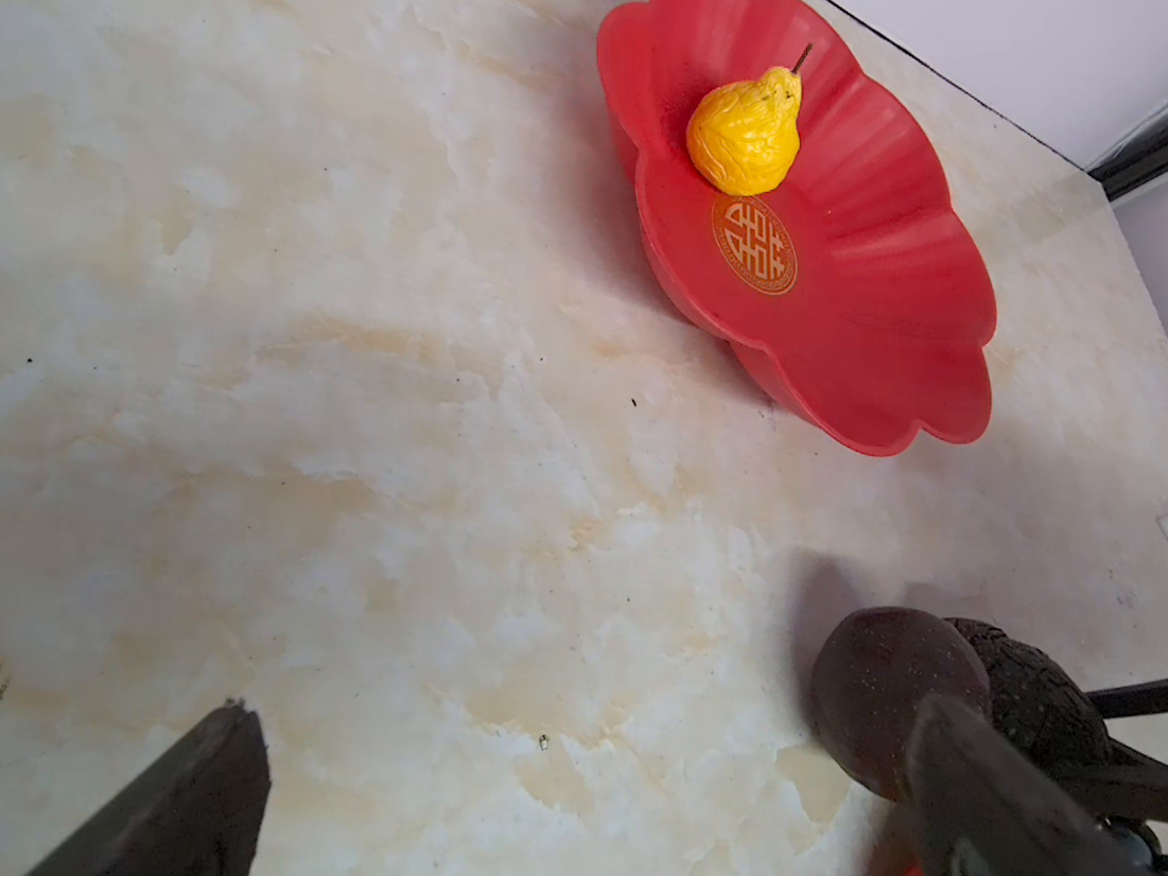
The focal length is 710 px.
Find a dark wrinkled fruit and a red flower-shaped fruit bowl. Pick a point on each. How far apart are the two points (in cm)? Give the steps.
Dark wrinkled fruit: at (898, 655), depth ≈ 24.8 cm
Red flower-shaped fruit bowl: at (834, 272), depth ≈ 40.0 cm
Difference across the image ≈ 14.3 cm
Depth difference = 40.0 - 24.8 = 15.2 cm
Straight-line distance = √(difference across the image² + depth difference²) = √(14.3² + 15.2²) = 20.9 cm
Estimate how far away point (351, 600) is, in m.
0.203
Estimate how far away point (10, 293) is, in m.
0.188
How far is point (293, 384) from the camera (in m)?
0.218
